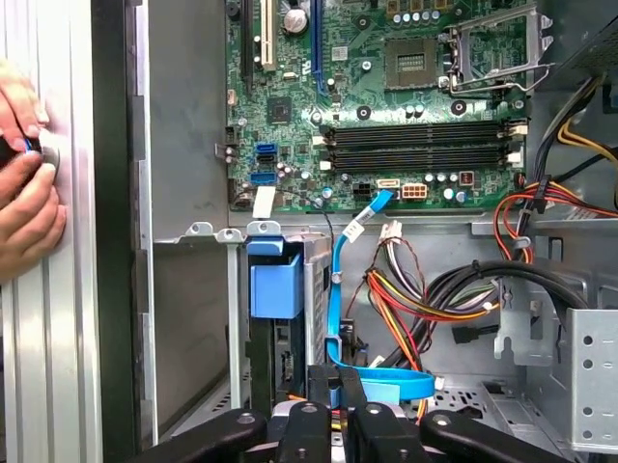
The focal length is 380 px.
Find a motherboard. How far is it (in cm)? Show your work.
Location: (359, 96)
Endpoints: (228, 106), (526, 106)
Size in the image = 526 - 228 = 298 px
Real size ≈ 24.2 cm
Distance = focal length * real size / size in the image = 380 * 24.2 / 298 = 30.9 cm
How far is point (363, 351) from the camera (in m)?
0.327
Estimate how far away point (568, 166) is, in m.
0.296
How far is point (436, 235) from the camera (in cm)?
31.7
